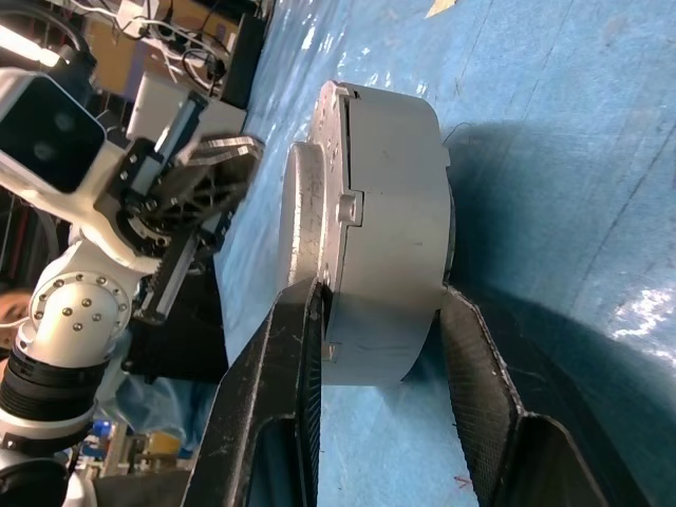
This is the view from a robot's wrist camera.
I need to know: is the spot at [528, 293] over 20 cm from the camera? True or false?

False

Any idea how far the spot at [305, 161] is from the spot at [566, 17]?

About 7.6 cm, straight-line.

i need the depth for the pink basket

No pink basket in view, so I can't say.

